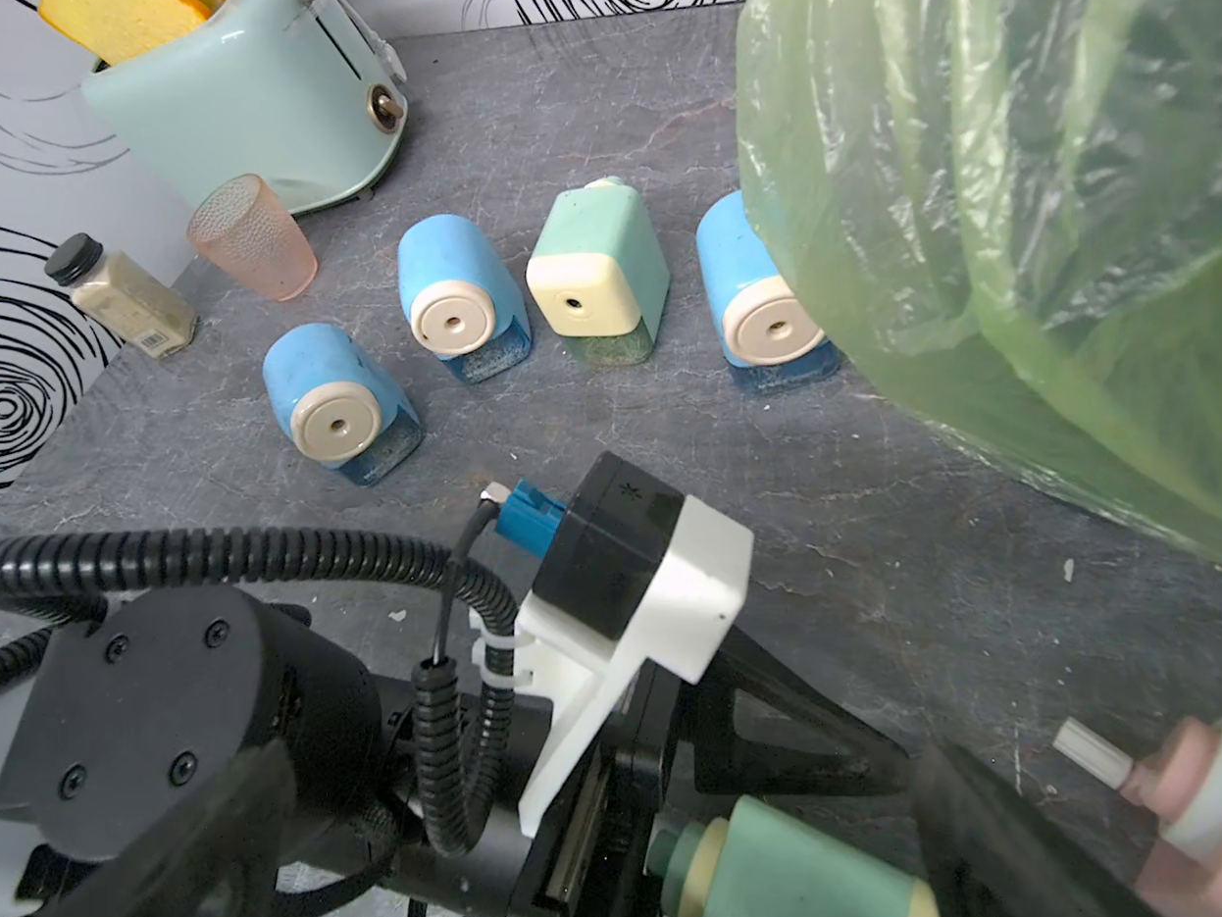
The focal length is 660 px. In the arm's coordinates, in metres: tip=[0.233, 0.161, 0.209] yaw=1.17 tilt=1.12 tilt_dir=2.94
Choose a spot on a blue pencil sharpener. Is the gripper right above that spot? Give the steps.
Blue pencil sharpener: pixel (462, 301)
Spot straight below the gripper: (769, 843)
Offset right in the picture ≈ -0.139 m
Offset up in the picture ≈ 0.245 m
Picture right, in the arm's axes = (cos(yaw), sin(yaw)) = (cos(1.17), sin(1.17)) = (0.390, 0.921)
Picture up, in the arm's axes = (-sin(yaw), cos(yaw)) = (-0.921, 0.390)
Move = offset right × picture right + offset up × picture up = -0.139 × (0.390, 0.921) + 0.245 × (-0.921, 0.390) = (-0.280, -0.032) m
Target = tip + move = (0.233, 0.161) + (-0.280, -0.032) = (-0.047, 0.129) m
Length of the move = √((-0.280)² + (-0.032)²) = 0.282 m
Lined up (within 0.02 m)? 0.282 ≥ 0.02, so no
